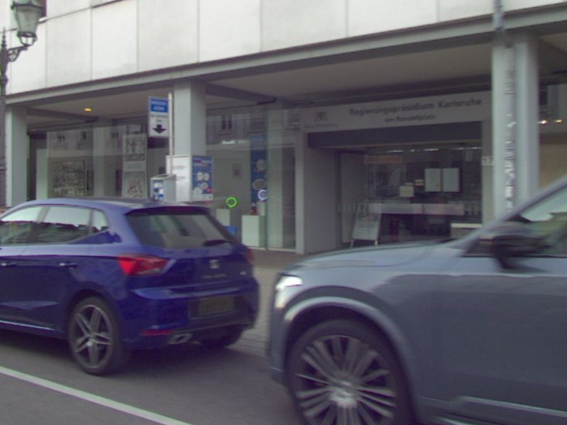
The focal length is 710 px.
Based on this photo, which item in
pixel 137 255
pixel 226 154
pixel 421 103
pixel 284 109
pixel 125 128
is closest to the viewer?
pixel 137 255

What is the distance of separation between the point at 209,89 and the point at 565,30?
668 cm

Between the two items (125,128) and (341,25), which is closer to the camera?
(341,25)

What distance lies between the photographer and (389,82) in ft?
45.3

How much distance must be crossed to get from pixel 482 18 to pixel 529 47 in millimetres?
718

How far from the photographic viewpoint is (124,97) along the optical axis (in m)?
15.8

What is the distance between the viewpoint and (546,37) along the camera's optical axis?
34.1ft

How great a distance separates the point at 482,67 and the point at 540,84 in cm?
222

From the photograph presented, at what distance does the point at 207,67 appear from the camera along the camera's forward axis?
12929mm

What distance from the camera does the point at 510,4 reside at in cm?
957

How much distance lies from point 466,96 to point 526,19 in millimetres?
3375

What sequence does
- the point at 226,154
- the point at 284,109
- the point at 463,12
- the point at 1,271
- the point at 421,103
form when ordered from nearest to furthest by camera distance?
1. the point at 1,271
2. the point at 463,12
3. the point at 421,103
4. the point at 284,109
5. the point at 226,154

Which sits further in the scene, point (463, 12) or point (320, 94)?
point (320, 94)

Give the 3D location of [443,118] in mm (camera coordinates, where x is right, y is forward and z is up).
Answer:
(2883, 13194, 1681)

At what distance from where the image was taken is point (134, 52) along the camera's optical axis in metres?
13.9

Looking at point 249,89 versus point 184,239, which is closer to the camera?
point 184,239

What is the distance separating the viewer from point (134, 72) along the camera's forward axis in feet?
45.7

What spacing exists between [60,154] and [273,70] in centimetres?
1116

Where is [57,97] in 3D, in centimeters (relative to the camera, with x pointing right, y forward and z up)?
(-521, 1575, 256)

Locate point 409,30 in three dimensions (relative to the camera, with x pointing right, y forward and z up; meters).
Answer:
(1.84, 10.55, 2.61)

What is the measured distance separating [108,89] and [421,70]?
21.1 feet

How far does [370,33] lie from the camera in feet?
35.5

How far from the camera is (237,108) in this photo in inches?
683
